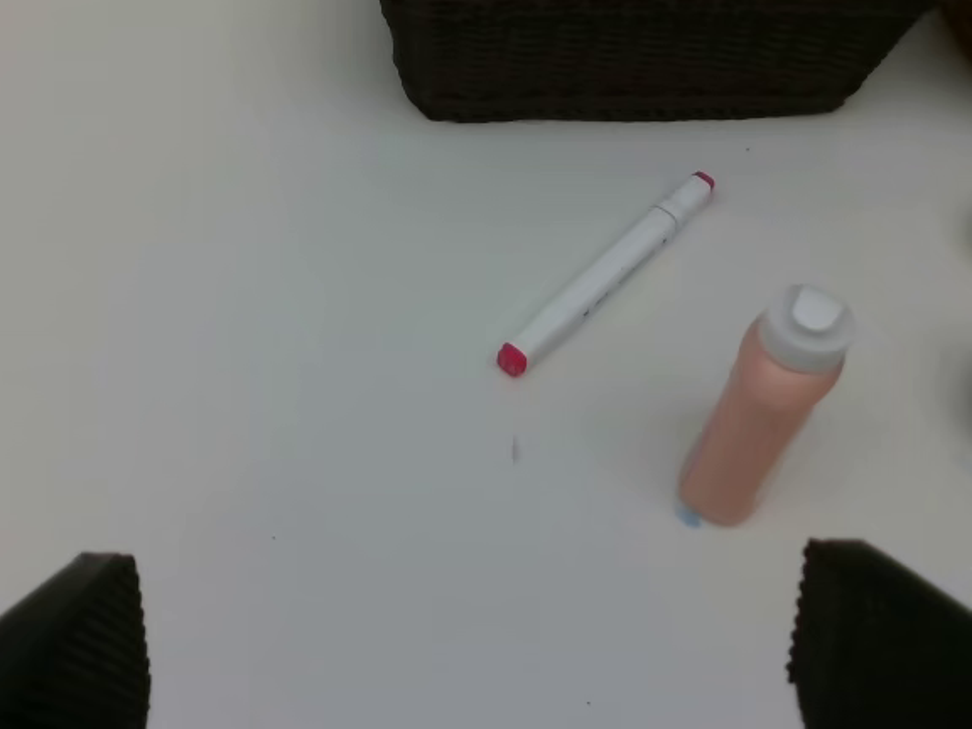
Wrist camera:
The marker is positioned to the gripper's right.
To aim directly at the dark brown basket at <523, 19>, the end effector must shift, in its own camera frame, up.
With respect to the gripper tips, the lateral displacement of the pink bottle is 10.9 centimetres right.
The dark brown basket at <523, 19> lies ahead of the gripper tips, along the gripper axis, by 35.8 centimetres.
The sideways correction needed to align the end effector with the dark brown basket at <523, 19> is 3.4 centimetres right.
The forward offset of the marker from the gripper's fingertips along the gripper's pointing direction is 31.9 centimetres.
